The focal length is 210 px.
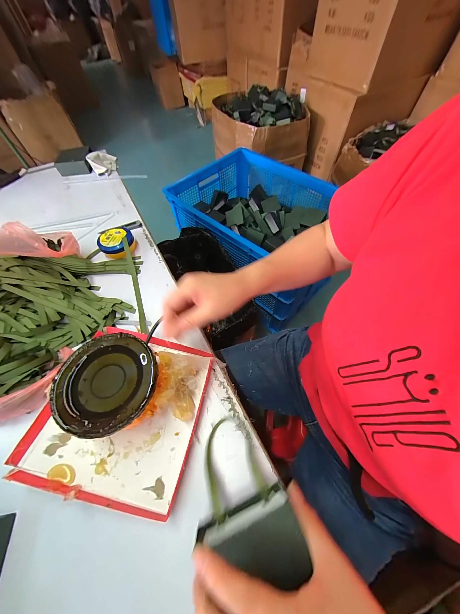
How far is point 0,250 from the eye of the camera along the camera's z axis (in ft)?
1.022

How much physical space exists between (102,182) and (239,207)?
2.081ft

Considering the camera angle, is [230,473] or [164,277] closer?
[230,473]

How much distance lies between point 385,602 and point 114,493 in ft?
1.595

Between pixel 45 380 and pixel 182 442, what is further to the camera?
pixel 45 380

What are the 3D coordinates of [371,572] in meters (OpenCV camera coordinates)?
(0.222, 0.414, 0.333)

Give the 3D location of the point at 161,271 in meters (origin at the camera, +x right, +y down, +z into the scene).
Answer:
(-0.142, -0.074, 0.444)

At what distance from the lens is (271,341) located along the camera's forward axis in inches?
20.35

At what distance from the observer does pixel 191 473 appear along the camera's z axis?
26.7cm

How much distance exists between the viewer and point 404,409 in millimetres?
191

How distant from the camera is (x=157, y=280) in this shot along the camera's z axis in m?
0.432

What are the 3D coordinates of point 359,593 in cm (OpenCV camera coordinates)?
(9.8, 21.6, 16.1)

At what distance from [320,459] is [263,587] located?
297mm

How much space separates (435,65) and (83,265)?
2373 mm

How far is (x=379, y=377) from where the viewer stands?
208 millimetres

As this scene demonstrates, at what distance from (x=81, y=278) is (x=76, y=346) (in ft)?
0.513

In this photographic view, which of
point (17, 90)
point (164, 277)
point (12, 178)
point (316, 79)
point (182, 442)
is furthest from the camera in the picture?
point (17, 90)

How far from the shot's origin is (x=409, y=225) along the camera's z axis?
0.611 feet

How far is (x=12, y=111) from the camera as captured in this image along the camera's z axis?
1.668 metres

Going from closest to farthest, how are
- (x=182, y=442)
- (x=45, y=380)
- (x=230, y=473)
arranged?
(x=230, y=473) → (x=182, y=442) → (x=45, y=380)

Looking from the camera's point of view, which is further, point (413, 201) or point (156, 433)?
point (156, 433)

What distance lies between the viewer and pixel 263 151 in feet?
4.617

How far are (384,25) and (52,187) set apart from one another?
1.826m
